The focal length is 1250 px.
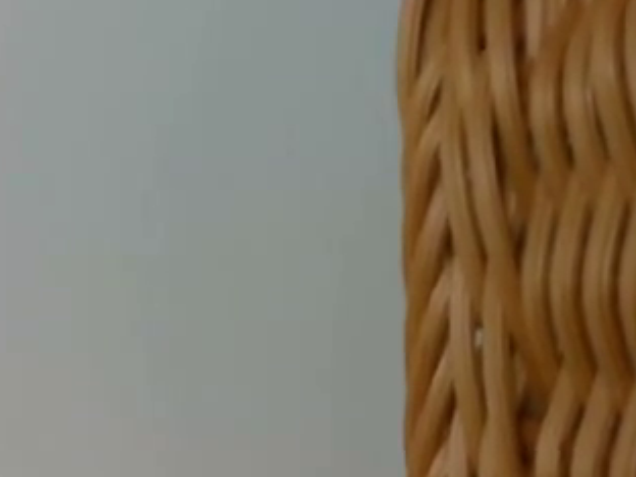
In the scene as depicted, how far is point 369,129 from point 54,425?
0.105 m

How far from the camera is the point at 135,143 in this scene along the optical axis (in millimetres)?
272

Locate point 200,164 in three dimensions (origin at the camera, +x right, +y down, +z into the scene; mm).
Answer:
(-26, -17, 279)

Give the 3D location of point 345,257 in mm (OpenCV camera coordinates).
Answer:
(7, 5, 295)

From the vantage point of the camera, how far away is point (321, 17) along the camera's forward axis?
301 millimetres

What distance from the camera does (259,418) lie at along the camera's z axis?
277 mm

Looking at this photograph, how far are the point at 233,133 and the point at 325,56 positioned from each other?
3.3cm

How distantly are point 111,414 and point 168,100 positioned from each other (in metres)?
0.070

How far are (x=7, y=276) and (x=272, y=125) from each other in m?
0.073

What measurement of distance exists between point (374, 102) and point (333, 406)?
0.246 ft

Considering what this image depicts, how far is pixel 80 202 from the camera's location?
26.3cm

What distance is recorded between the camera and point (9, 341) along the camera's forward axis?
0.251 metres

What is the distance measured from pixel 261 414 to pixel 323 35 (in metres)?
0.092

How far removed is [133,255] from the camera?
0.878 ft

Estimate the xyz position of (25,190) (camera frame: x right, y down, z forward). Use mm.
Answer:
(-60, -10, 257)

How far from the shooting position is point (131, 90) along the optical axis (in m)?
0.273

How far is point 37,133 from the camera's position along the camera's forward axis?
26.0 centimetres

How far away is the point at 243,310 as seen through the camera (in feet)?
0.915
